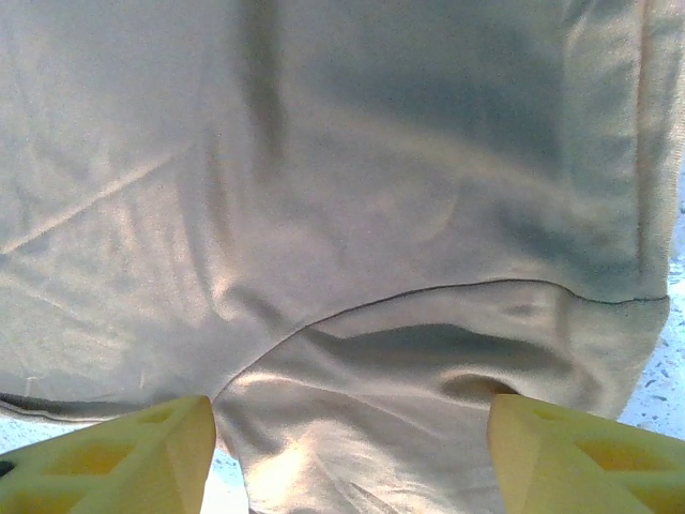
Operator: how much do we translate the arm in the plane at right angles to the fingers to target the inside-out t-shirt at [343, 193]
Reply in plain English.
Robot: 0.002 metres to the left and 0.034 metres up, then it's aligned.
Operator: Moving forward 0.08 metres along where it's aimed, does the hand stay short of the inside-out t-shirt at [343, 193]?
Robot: no
